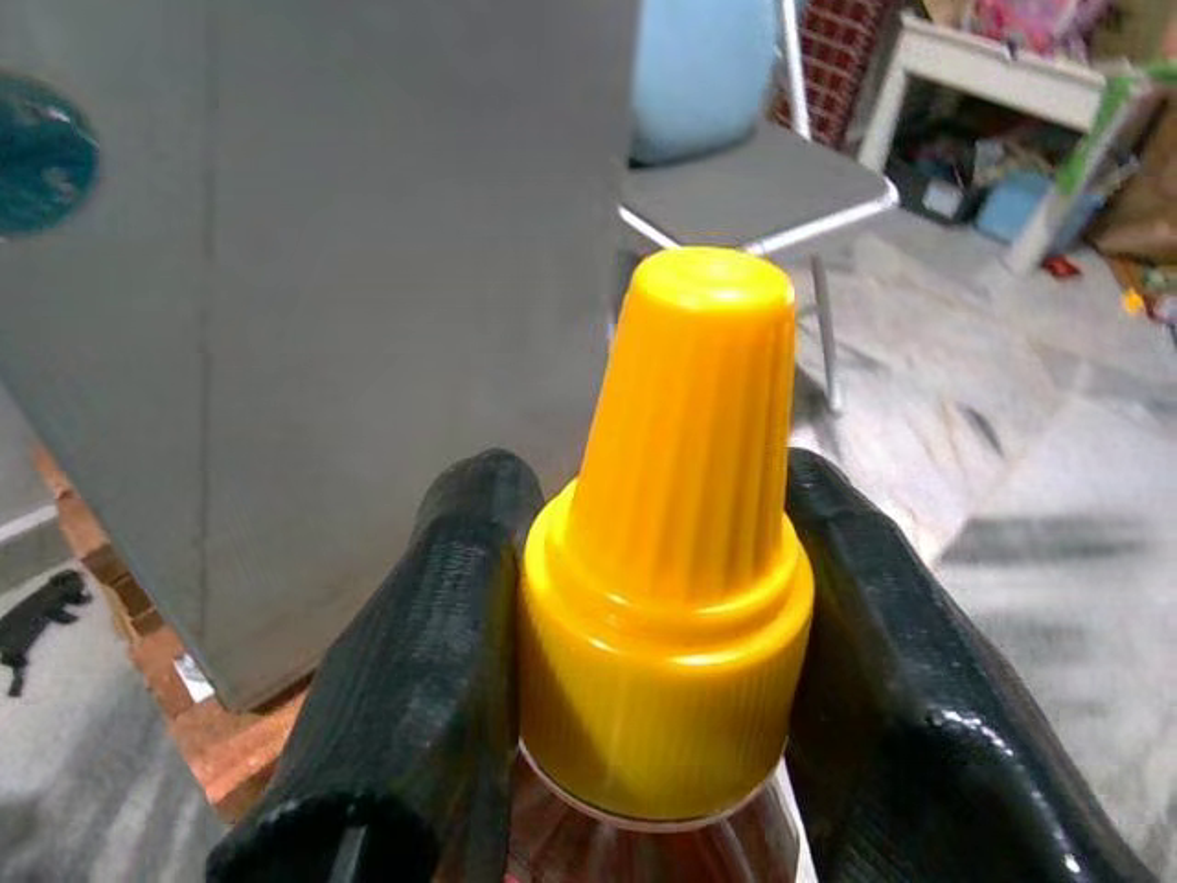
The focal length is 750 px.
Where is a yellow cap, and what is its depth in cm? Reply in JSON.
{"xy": [668, 606], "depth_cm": 6.3}
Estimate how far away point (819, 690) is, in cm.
7.0
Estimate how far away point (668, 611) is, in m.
0.063
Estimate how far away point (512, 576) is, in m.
0.071
